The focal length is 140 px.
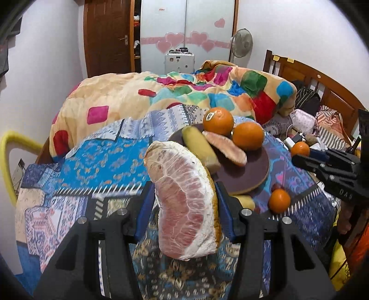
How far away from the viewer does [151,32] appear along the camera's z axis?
1.368 metres

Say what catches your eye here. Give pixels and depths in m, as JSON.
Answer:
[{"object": "patterned bedspread", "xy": [92, 161], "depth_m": 0.238}, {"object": "brown plate", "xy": [254, 170], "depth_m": 0.224}, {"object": "big pomelo wedge", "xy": [184, 198], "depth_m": 0.104}, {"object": "smaller pomelo slice", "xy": [228, 147], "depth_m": 0.238}]

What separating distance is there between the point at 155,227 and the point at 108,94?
23.59 inches

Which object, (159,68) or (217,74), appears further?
(159,68)

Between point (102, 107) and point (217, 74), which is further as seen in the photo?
point (217, 74)

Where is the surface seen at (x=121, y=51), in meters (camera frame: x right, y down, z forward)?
(-1.087, -1.657, 1.805)

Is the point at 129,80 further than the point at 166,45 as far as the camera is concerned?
No

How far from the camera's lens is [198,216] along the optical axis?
95 mm

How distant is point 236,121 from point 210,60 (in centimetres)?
72.6

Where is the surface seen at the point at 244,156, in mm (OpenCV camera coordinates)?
(99, 12, 223)

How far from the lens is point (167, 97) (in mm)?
489

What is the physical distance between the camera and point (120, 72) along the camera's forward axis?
2.052m

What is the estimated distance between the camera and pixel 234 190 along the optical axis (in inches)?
7.39

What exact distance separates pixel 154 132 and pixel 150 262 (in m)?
0.356

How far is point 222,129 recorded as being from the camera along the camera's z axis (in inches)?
10.71

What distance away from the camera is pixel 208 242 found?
0.290 feet

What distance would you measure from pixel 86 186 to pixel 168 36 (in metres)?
2.034

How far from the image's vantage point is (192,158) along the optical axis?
0.117m
